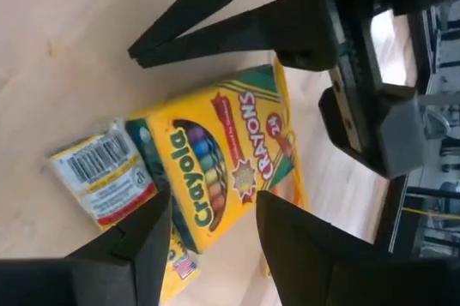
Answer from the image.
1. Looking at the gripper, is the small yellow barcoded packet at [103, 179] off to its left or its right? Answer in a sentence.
To line up with the small yellow barcoded packet at [103, 179], the gripper must shift left.
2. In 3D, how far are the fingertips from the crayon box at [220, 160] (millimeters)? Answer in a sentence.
The straight-line distance between the gripper tips and the crayon box at [220, 160] is 35 mm.
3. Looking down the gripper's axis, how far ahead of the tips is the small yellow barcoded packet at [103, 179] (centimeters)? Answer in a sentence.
In the pointing direction, the distance still to close between the jaws and the small yellow barcoded packet at [103, 179] is 1.4 cm.
